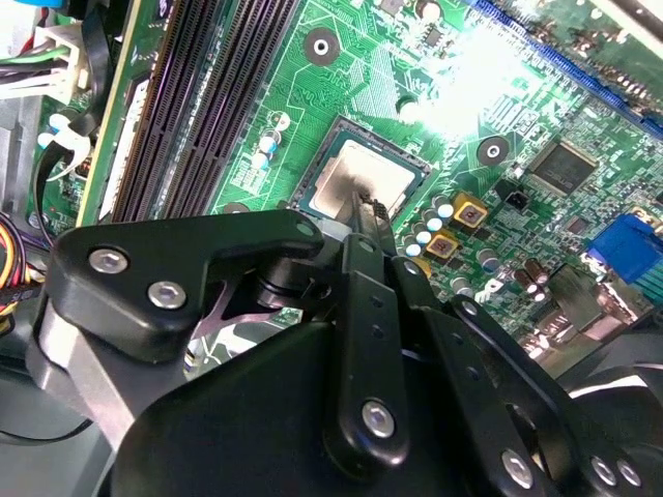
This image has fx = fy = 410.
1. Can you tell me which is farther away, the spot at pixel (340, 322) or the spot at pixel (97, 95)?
spot at pixel (97, 95)
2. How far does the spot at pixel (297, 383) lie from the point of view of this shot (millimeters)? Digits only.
70
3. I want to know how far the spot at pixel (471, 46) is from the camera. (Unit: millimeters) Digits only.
137
